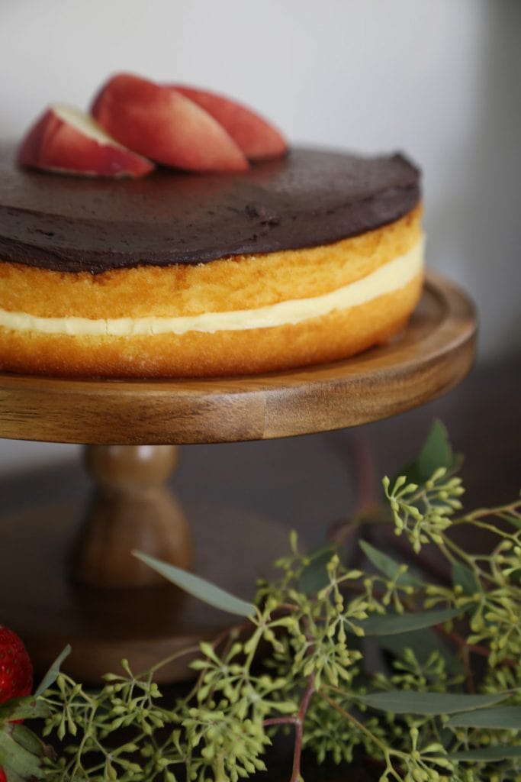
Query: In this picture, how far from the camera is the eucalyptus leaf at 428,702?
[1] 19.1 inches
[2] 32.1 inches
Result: 1
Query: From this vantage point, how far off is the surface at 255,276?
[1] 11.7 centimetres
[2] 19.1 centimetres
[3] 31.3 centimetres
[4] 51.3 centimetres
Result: 4
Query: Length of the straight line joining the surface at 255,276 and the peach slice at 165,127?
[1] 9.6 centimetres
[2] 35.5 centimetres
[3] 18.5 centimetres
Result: 1
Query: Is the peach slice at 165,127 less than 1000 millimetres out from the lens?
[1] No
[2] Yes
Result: 2
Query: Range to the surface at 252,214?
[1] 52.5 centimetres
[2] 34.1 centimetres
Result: 1
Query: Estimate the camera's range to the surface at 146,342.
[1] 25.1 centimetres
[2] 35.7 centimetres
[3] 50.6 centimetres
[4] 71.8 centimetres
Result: 3
